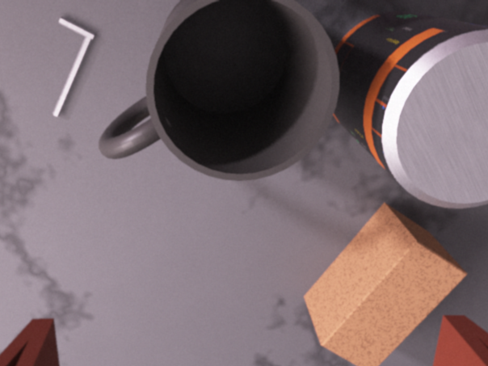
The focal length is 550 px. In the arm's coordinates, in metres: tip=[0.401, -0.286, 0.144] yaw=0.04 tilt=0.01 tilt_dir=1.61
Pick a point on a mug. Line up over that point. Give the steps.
Mug: pixel (233, 89)
Where the gripper would land: (205, 86)
Gap right in the image ≈ 0.016 m
Gap up in the image ≈ -0.002 m
Image right, in the arm's axes = (cos(yaw), sin(yaw)) = (cos(0.04), sin(0.04)) = (0.999, 0.040)
Image up, in the arm's axes = (-sin(yaw), cos(yaw)) = (-0.040, 0.999)
Move = gap right × image right + gap up × image up = 0.016 × (0.999, 0.040) + (-0.002) × (-0.040, 0.999) = (0.016, -0.001) m
Target = tip + move = (0.401, -0.286) + (0.016, -0.001) = (0.417, -0.287) m
Length of the move = √(0.016² + (-0.001)²) = 0.016 m
Lined up before the move (within 0.02 m)? 0.016 < 0.02, so yes
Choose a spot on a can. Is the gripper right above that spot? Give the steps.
Can: pixel (440, 105)
Where the gripper would land: (205, 86)
Gap right in the image ≈ 0.089 m
Gap up in the image ≈ 0.012 m, ignoring height (the point only appears below the landing spot because of the viewpoint)
Image right, in the arm's axes = (cos(yaw), sin(yaw)) = (cos(0.04), sin(0.04)) = (0.999, 0.040)
Image up, in the arm's axes = (-sin(yaw), cos(yaw)) = (-0.040, 0.999)
Move = gap right × image right + gap up × image up = 0.089 × (0.999, 0.040) + 0.012 × (-0.040, 0.999) = (0.088, 0.016) m
Target = tip + move = (0.401, -0.286) + (0.088, 0.016) = (0.489, -0.270) m
Length of the move = √(0.088² + 0.016²) = 0.089 m
Lined up (within 0.02 m)? 0.089 ≥ 0.02, so no
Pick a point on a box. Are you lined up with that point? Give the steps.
Box: pixel (380, 288)
Where the gripper would land: (205, 86)
Gap right in the image ≈ 0.097 m
Gap up in the image ≈ -0.106 m
Image right, in the arm's axes = (cos(yaw), sin(yaw)) = (cos(0.04), sin(0.04)) = (0.999, 0.040)
Image up, in the arm's axes = (-sin(yaw), cos(yaw)) = (-0.040, 0.999)
Move = gap right × image right + gap up × image up = 0.097 × (0.999, 0.040) + (-0.106) × (-0.040, 0.999) = (0.101, -0.102) m
Target = tip + move = (0.401, -0.286) + (0.101, -0.102) = (0.502, -0.388) m
Length of the move = √(0.101² + (-0.102)²) = 0.144 m
Lined up (within 0.02 m)? 0.144 ≥ 0.02, so no
